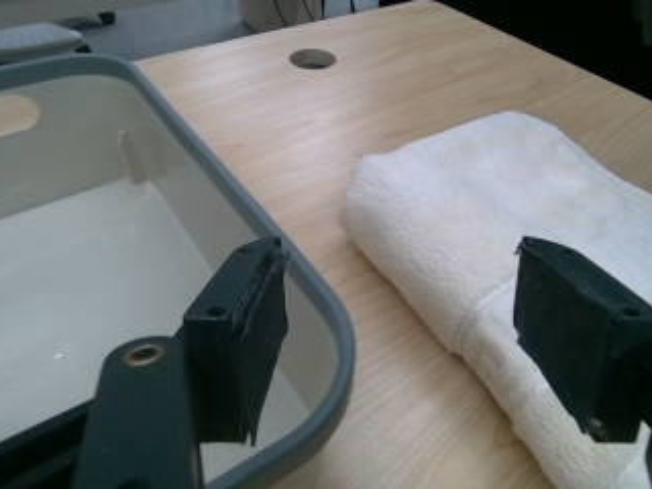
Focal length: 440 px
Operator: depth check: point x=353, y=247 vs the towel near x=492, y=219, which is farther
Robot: point x=353, y=247
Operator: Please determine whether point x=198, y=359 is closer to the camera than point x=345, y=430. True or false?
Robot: true
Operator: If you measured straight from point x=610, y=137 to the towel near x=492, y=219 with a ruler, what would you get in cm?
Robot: 24.0 cm
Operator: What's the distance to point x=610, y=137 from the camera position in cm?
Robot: 37.8 cm
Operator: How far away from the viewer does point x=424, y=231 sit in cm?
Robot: 22.2 cm
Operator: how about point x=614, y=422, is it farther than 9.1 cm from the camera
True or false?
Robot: false
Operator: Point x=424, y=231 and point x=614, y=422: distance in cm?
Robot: 15.6 cm
